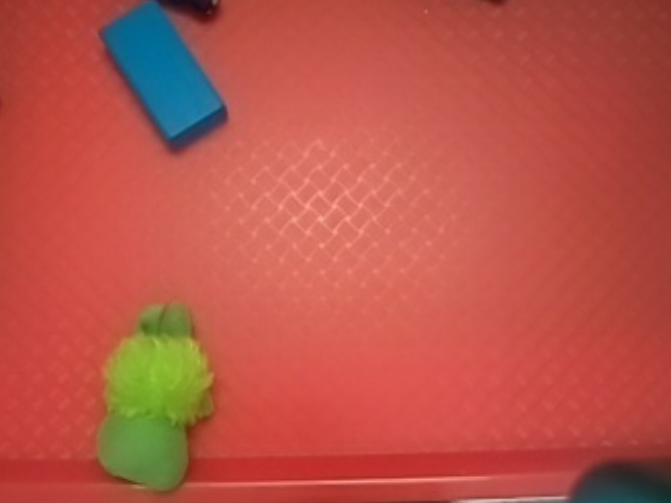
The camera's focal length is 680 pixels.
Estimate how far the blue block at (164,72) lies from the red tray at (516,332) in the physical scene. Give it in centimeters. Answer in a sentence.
The Euclidean distance from the red tray at (516,332) to the blue block at (164,72) measures 19.5 cm.
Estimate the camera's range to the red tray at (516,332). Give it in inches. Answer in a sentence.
The red tray at (516,332) appears at a camera distance of 11.9 in.
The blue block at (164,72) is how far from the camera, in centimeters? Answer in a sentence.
In this image, the depth of the blue block at (164,72) is roughly 30.5 cm.
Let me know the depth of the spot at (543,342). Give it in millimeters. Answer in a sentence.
In camera coordinates, the spot at (543,342) has a depth of 301 mm.
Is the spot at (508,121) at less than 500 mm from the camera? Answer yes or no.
yes
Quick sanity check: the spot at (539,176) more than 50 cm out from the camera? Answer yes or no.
no
